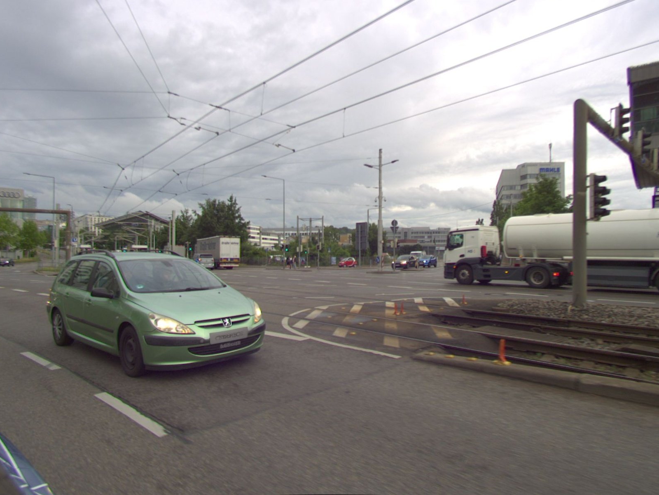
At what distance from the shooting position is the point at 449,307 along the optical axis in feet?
40.2

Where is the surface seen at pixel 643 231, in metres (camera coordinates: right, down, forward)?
(12.22, -0.60, 15.91)

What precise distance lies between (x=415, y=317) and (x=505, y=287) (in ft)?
40.0

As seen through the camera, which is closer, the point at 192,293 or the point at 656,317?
the point at 192,293

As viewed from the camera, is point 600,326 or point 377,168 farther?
point 377,168

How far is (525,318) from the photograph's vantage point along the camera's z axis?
10.3 metres

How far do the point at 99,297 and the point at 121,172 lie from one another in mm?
22588

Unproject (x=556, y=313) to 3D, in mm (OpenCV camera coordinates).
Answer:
(5879, 1650, 10632)

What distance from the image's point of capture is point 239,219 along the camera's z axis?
7479 cm

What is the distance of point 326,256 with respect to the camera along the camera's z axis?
229 ft

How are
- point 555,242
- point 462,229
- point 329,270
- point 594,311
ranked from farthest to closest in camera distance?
1. point 329,270
2. point 462,229
3. point 555,242
4. point 594,311

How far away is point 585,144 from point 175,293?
1051cm

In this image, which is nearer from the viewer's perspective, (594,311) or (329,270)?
(594,311)

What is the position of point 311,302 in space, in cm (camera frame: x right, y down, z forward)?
(-60, 182, 1384)

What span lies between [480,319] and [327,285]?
12.2m

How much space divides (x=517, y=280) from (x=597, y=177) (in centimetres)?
988

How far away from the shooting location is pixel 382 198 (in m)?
36.2

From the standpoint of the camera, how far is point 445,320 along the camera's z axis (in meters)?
10.3

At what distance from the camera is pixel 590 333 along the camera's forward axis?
316 inches

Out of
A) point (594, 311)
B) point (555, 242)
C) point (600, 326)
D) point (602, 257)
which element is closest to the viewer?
point (600, 326)

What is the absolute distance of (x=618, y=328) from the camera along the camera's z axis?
8876 millimetres

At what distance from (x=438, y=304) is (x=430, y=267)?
134 feet

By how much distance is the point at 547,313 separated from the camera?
35.4ft
